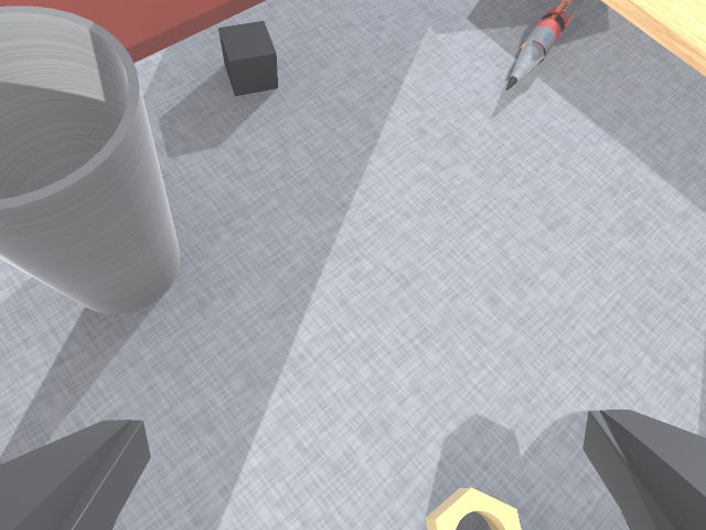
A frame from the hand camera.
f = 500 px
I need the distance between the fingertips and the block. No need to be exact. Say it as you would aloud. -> twenty-three centimetres
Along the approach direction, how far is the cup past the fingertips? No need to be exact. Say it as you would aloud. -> twelve centimetres
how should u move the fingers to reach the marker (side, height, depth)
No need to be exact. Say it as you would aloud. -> eleven centimetres to the right, nine centimetres up, twenty-six centimetres forward
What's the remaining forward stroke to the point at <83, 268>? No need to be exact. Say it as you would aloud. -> eight centimetres
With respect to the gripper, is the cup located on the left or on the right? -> left
